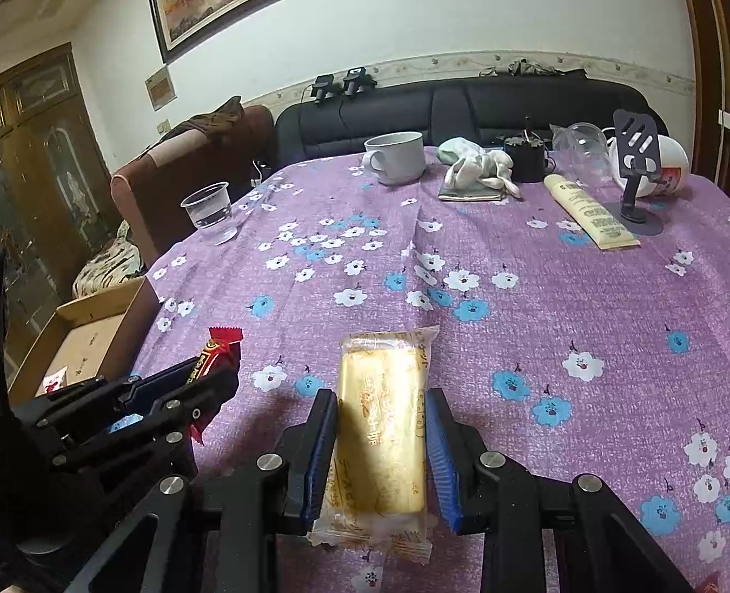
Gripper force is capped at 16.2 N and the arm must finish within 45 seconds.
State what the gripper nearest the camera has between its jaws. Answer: It has a pale yellow snack in a clear wrapper between its jaws.
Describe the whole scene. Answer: A table covered with a purple flowered cloth stands in a room with a black sofa behind it and a brown armchair to the left. Cups, a tube, a stand and other small items sit toward the far side of the table. In the foreground, black gripper jaws are around a wrapped yellow snack, and another black gripper on the left is by a small red packet.
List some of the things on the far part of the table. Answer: White mug, clear plastic cup, cream-coloured tube, white cloth item, black phone stand
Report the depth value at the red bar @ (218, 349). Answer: Around 175 millimetres
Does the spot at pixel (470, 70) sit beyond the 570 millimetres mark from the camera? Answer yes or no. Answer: Yes
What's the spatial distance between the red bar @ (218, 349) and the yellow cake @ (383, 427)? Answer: Around 110 millimetres
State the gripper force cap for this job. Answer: The gripper force is capped at 16.2 N.
